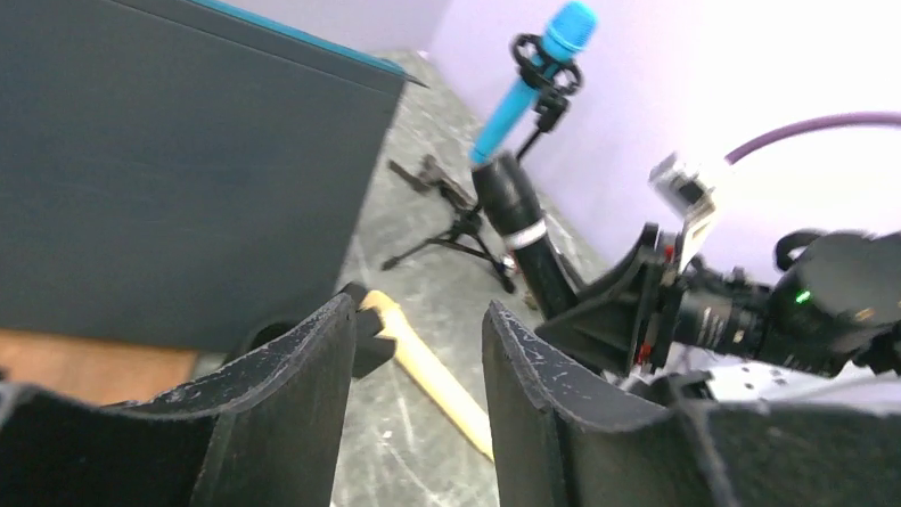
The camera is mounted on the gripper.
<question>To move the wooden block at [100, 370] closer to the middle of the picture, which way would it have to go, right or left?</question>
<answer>right</answer>
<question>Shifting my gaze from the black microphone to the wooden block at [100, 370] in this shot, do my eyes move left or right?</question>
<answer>left</answer>
